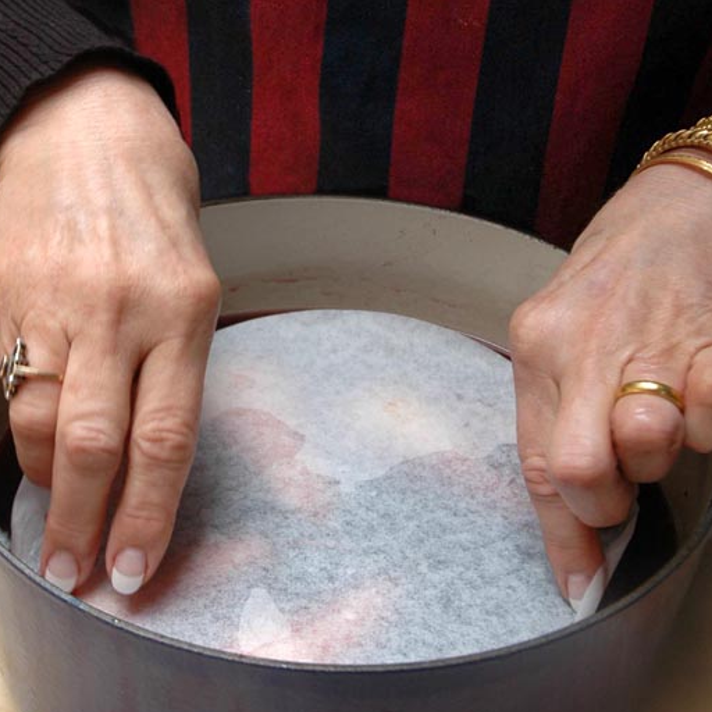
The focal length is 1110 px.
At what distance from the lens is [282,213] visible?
2.30 ft

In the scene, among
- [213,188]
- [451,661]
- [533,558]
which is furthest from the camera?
[213,188]

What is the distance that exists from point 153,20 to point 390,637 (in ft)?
1.78

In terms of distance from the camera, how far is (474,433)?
655 mm

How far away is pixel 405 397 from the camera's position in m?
0.68

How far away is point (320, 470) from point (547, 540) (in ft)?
0.44

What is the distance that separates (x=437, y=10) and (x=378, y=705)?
1.74 ft

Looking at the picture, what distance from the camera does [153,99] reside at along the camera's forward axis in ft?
2.00

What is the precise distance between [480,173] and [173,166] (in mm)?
323

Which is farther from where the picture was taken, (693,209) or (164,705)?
(693,209)

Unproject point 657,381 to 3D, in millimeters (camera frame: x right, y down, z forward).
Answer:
(133, 11, 490)

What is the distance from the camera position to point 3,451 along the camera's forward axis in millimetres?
616

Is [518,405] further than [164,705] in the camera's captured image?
Yes

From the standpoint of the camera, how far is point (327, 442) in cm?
63

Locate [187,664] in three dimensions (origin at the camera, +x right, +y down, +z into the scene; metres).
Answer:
(-0.06, 0.11, 0.39)

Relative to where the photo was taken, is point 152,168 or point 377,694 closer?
point 377,694

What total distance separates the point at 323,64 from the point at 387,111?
0.19 feet

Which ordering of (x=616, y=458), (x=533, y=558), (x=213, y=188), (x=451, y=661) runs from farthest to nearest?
1. (x=213, y=188)
2. (x=533, y=558)
3. (x=616, y=458)
4. (x=451, y=661)

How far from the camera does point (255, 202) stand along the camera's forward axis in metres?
0.70

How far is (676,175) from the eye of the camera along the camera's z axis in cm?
59

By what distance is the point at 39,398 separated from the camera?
0.50 meters

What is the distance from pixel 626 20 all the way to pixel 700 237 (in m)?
0.27

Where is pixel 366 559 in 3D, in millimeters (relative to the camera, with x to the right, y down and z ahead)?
(5, 102, 559)
